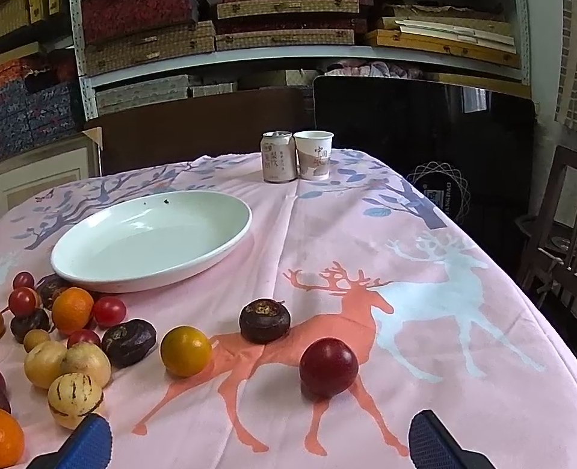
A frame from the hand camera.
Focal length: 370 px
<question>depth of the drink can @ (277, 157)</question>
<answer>About 67.4 cm.</answer>
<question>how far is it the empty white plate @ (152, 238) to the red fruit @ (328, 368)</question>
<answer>About 33.5 cm.</answer>
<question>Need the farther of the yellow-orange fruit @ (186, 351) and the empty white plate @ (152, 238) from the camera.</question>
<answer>The empty white plate.</answer>
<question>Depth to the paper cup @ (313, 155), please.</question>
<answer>About 66.6 cm.</answer>
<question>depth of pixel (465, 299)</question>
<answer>About 31.5 cm.</answer>
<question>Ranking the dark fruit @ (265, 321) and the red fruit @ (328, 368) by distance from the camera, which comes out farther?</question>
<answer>The dark fruit.</answer>
